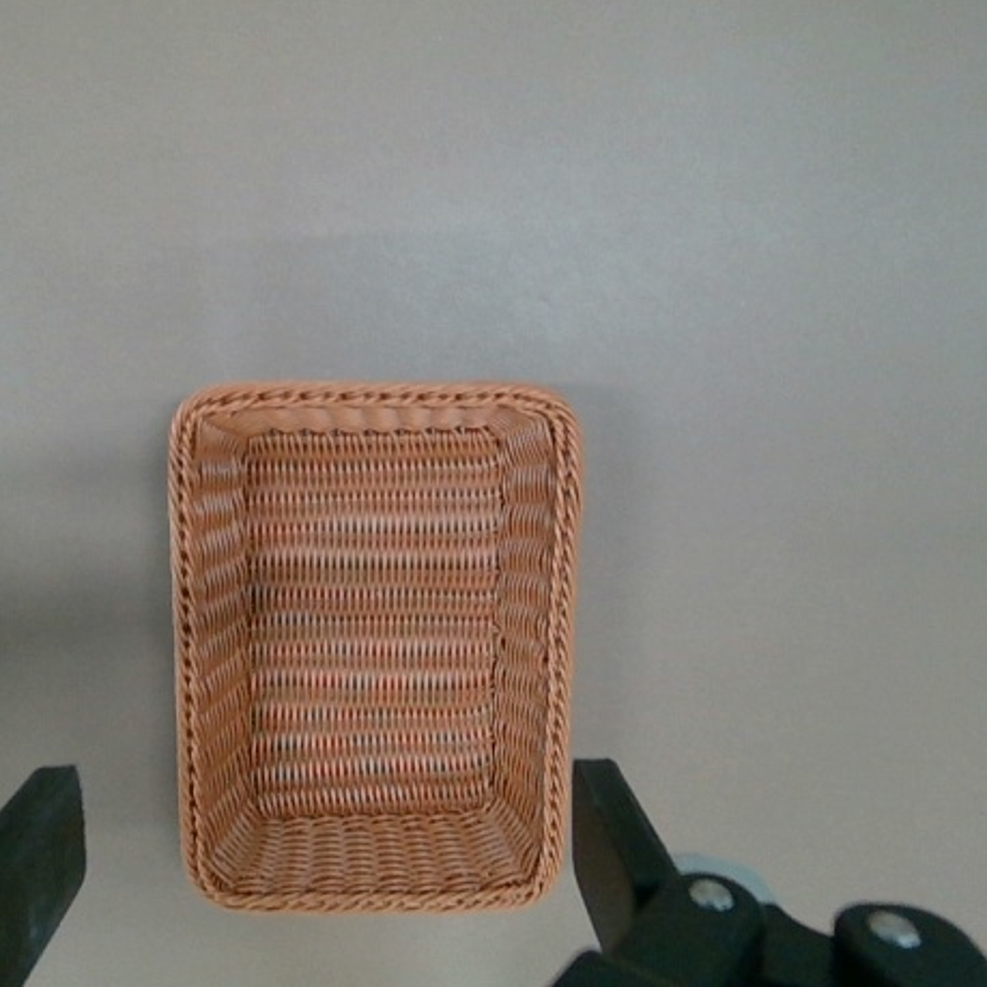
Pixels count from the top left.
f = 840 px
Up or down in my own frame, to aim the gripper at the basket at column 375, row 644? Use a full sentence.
In gripper coordinates, the vertical direction toward the basket at column 375, row 644 is down.
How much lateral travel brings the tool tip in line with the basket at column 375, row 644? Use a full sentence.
The arm's lateral step to align the jaws with the basket is 0.9 cm right.
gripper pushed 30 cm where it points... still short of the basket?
Yes
